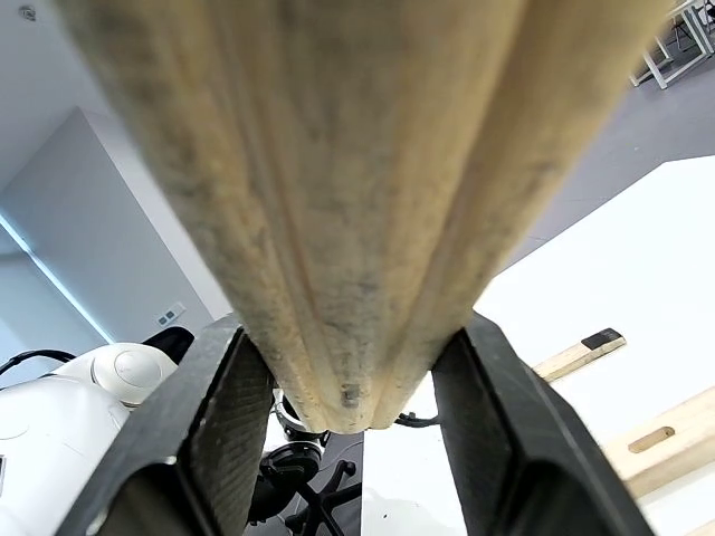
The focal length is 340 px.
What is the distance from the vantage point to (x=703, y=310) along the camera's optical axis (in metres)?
0.327

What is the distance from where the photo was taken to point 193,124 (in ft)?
0.114

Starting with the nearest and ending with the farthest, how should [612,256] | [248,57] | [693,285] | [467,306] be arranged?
[248,57]
[467,306]
[693,285]
[612,256]

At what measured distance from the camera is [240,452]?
0.219 feet

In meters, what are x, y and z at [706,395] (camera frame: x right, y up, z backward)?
(0.255, -0.077, -0.241)

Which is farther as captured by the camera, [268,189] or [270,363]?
[270,363]

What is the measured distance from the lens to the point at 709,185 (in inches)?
18.83

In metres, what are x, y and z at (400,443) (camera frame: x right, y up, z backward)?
(0.062, -0.208, -0.454)

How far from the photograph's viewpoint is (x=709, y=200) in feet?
1.489

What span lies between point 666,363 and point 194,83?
418 mm

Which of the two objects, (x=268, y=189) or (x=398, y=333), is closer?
(x=268, y=189)

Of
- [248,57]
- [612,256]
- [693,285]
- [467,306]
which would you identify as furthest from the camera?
[612,256]

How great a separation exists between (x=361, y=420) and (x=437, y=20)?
10.1cm

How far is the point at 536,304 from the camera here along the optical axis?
0.532 meters

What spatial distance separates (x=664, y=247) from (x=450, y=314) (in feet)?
1.788

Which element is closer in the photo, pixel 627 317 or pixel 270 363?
pixel 270 363

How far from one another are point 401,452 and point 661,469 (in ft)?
0.892

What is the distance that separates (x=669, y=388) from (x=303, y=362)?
359 millimetres

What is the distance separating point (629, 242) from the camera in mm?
505

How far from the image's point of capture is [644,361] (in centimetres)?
32.7

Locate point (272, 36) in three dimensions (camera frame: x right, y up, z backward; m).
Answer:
(-0.007, 0.022, -0.030)

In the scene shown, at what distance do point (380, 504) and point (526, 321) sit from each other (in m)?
0.330

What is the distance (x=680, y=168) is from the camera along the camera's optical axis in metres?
0.571
